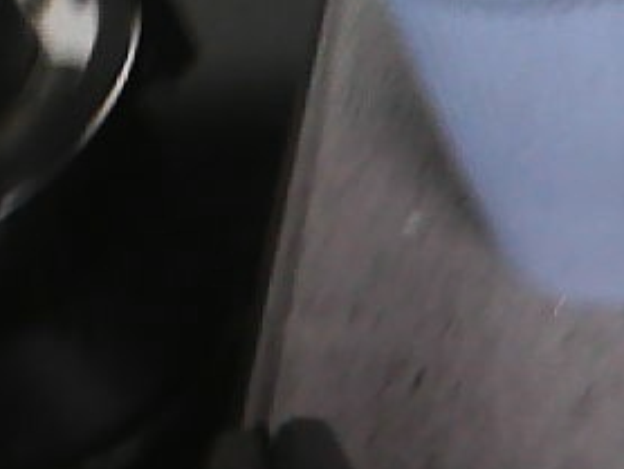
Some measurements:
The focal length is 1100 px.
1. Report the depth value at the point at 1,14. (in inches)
13.7 inches
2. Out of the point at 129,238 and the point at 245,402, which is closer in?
the point at 245,402
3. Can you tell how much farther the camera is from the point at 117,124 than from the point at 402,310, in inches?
2.8 inches
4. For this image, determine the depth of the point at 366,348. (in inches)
10.8 inches
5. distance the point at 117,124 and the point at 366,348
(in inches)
4.9 inches
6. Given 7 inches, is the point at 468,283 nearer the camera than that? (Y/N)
N
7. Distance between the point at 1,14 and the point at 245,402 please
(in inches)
6.3 inches
